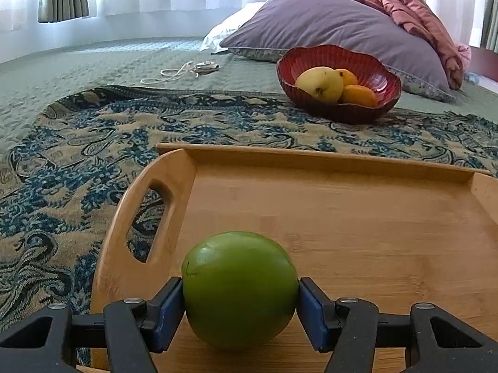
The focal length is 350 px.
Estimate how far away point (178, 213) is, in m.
0.26
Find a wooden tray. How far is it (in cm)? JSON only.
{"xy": [396, 233], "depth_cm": 25.5}
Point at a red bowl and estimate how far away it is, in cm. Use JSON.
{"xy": [367, 68], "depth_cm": 58.3}
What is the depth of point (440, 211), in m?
0.28
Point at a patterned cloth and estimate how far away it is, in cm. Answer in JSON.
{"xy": [18, 244], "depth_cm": 22.7}
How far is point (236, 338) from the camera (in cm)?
13.6
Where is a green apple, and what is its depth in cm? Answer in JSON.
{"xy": [240, 281], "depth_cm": 13.1}
